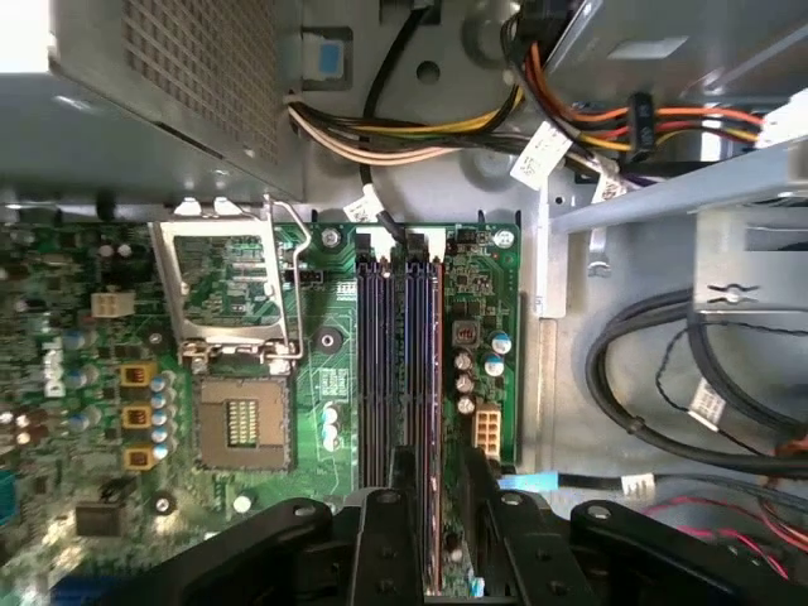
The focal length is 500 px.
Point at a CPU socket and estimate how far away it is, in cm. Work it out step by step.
Location: (241, 423)
Edge pixels: (197, 423), (291, 423)
Size in the image = 291 - 197 = 94 px
True size ≈ 4.1 cm
Depth = focal length * true size / size in the image = 500 * 4.1 / 94 = 21.8 cm
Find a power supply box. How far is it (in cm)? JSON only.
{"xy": [166, 89], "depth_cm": 9.7}
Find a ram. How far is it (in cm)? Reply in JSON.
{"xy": [437, 369], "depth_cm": 20.0}
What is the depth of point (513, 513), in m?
0.11
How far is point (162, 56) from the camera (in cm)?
9.5
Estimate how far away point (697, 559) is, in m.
0.09
